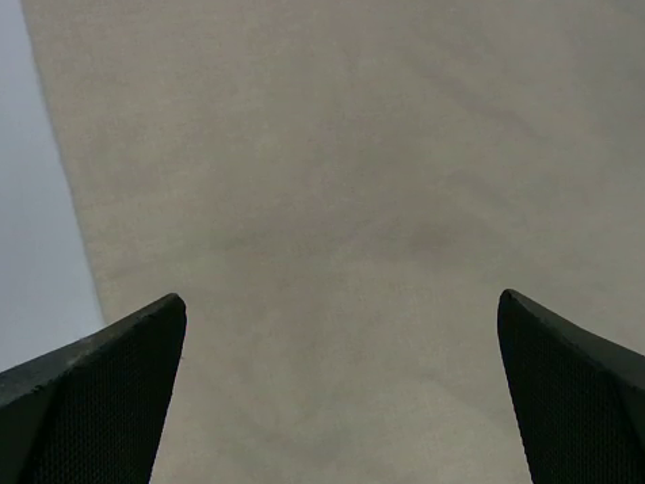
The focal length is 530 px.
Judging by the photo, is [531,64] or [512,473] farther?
[531,64]

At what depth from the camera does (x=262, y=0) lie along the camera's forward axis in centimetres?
38.9

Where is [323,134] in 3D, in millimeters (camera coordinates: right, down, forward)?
(1, -78, 384)

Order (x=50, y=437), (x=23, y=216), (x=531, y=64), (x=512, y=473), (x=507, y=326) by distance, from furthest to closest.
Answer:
1. (x=531, y=64)
2. (x=512, y=473)
3. (x=23, y=216)
4. (x=507, y=326)
5. (x=50, y=437)

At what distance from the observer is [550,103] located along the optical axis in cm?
41.8

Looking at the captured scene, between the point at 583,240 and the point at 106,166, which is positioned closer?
the point at 106,166

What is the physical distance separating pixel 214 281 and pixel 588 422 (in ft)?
0.97

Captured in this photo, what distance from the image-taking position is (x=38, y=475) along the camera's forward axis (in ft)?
0.26

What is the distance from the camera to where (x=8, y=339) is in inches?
13.33

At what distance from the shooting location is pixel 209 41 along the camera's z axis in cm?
38.0

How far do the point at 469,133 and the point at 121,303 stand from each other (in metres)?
0.28

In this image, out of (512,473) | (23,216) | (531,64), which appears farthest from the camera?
(531,64)

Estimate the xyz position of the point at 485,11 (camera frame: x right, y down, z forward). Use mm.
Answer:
(131, -185, 417)

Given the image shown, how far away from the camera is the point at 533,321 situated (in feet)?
0.39

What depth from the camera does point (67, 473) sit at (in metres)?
0.09

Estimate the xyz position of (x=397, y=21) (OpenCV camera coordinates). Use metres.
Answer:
(0.058, -0.171, 0.404)

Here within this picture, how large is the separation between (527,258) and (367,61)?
0.632ft

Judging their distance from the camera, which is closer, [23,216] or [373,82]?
[23,216]

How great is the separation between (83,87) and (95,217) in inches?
3.54

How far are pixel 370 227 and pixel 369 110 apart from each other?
8.7cm

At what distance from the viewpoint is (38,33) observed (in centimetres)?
36.2

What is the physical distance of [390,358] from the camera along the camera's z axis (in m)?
0.38

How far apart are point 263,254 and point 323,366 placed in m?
0.09
